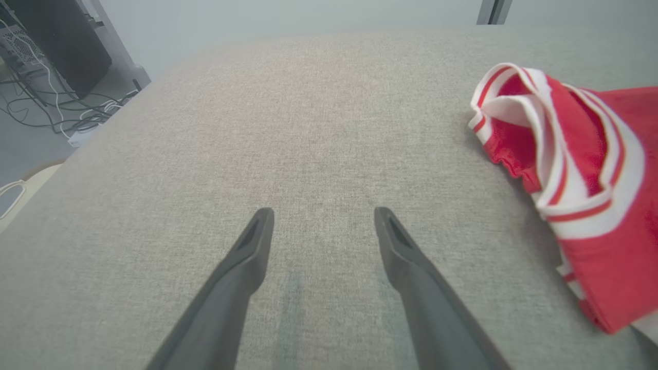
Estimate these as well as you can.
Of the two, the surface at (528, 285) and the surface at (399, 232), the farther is the surface at (528, 285).
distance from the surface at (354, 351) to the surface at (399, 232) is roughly 0.060 m
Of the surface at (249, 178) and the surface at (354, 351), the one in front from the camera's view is the surface at (354, 351).
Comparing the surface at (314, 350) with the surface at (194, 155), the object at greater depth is the surface at (194, 155).
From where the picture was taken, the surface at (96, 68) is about 1.291 m away.
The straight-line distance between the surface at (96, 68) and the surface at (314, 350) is 1.884 m.
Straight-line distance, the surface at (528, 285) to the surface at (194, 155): 0.226 m.
